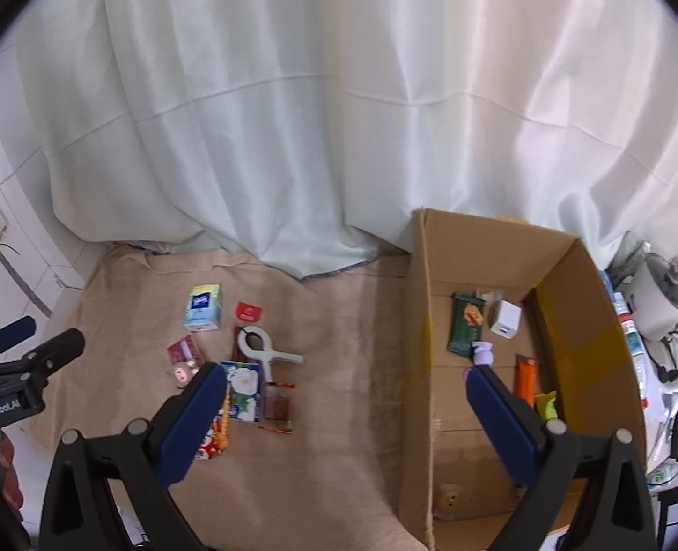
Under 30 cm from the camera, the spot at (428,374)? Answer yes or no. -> Yes.
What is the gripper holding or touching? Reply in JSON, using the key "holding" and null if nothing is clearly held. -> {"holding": null}
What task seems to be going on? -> Moving small items between pile and box
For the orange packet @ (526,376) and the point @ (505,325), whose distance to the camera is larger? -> I think the point @ (505,325).
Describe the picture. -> Robot grippers are positioned over a tan cloth with a pile of small packaged items on the left and an open cardboard box holding a few more items on the right, in front of a white curtain.
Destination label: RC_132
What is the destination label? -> The destination label is RC_132.
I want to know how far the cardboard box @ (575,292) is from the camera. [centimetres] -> Roughly 28.3 cm.
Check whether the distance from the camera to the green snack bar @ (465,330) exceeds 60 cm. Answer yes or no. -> No.
